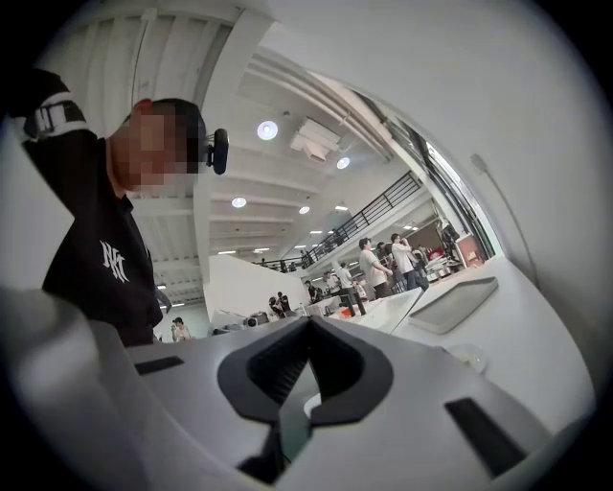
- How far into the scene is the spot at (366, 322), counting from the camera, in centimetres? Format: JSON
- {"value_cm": 85.0}
